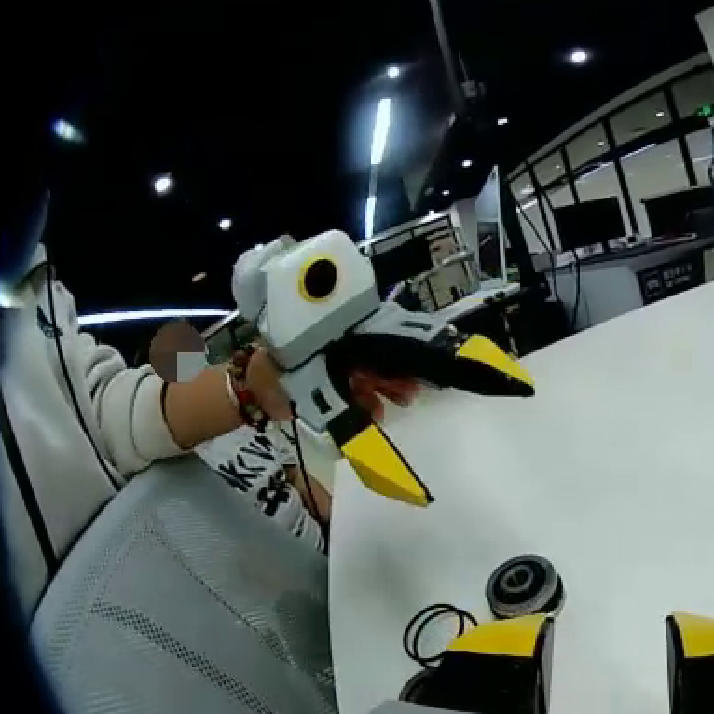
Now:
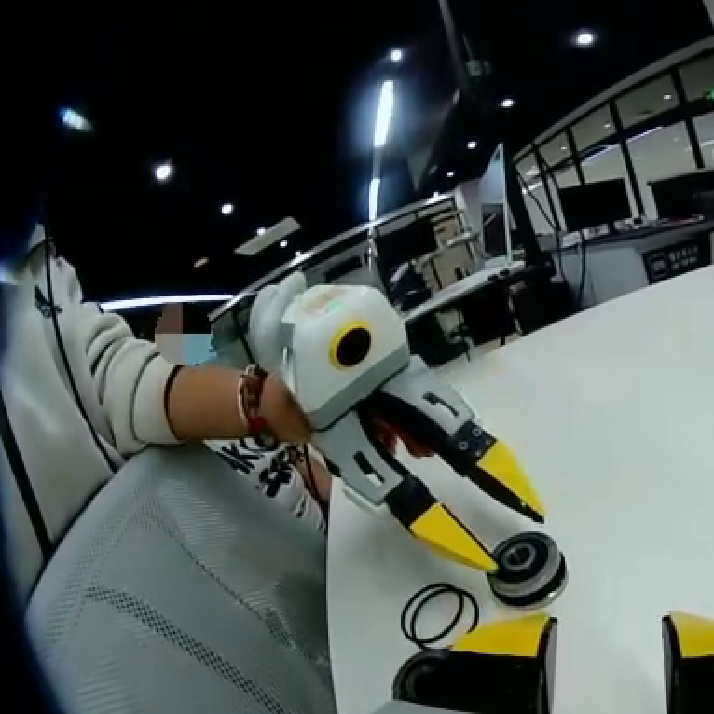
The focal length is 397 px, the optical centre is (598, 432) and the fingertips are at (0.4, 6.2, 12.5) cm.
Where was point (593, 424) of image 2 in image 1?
[589, 445]
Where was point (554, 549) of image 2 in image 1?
[552, 571]
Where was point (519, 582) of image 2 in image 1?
[518, 603]
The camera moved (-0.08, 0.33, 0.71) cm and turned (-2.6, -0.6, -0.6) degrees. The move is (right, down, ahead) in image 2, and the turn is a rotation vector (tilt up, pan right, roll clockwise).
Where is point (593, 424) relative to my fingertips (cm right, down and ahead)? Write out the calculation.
In image 1: (589, 445)
Lens distortion: small
Without the rotation = (589, 445) rotated by (2.6, 0.6, 0.6) degrees = (593, 427)
Shift in y = 427 - 424 = 3 px, too small to triangulate
Depth by eye: about 33.7 cm
Right of the camera = (x - centre x) * depth / focal length = (593 - 598) * 33.7 / 397 = -0.4 cm
Down from the camera = (y - centre y) * depth / focal length = (424 - 432) * 33.7 / 397 = -0.7 cm
From the fingertips = (right, down, depth) - fingertips = (-0.4, -0.7, 33.7) - (0.4, 6.2, 12.5) = (-0.8, -6.9, 21.2) cm
Would the fingertips close on that exact spot? no
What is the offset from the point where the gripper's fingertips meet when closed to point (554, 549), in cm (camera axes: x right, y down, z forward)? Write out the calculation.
In image 1: (552, 571)
Lens distortion: small
Without the rotation = (552, 571) rotated by (2.6, 0.6, 0.6) degrees = (556, 550)
Shift in x = 556 - 554 = 2 px, too small to triangulate
Depth by eye: about 19.8 cm
Right of the camera: about -2.3 cm
Down from the camera: about 6.0 cm
From the fingertips = (right, down, depth) - fingertips = (-2.3, 6.0, 19.8) - (0.4, 6.2, 12.5) = (-2.7, -0.2, 7.3) cm
Would the fingertips close on that exact spot? no
